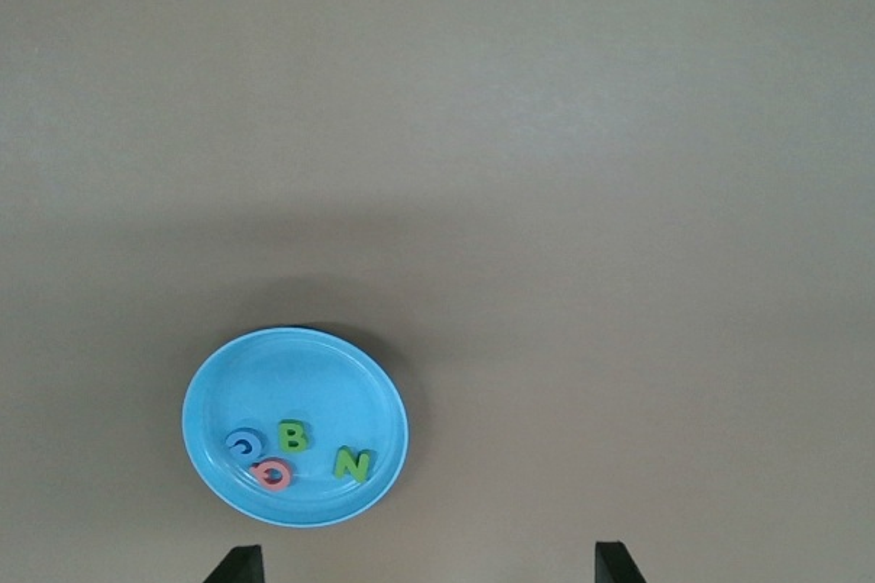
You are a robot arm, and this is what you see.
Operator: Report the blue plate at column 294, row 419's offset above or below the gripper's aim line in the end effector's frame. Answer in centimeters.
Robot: down by 5 cm
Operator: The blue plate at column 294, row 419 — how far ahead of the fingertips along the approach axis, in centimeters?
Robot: 35 cm
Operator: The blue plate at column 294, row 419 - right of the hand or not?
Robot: no
